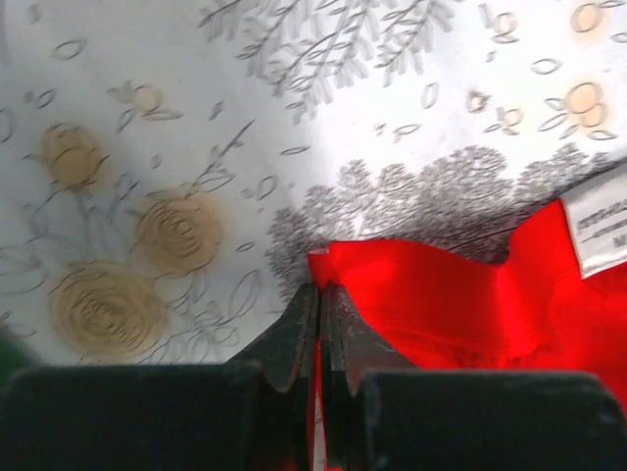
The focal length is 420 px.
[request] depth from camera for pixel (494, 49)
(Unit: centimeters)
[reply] 12.8 cm
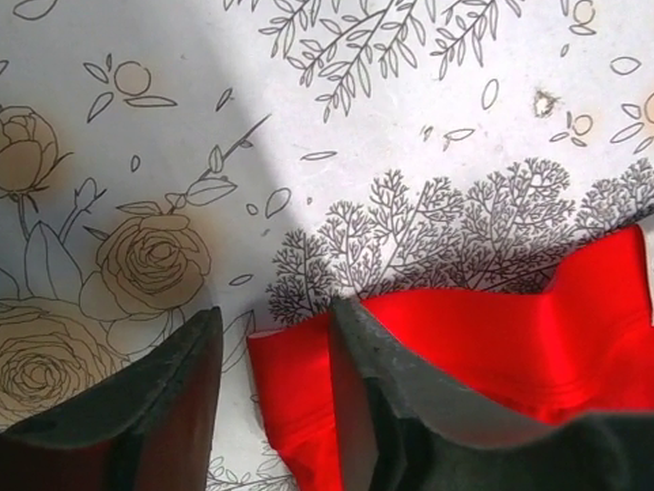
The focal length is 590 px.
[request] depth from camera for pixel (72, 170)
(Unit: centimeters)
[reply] 12.8 cm
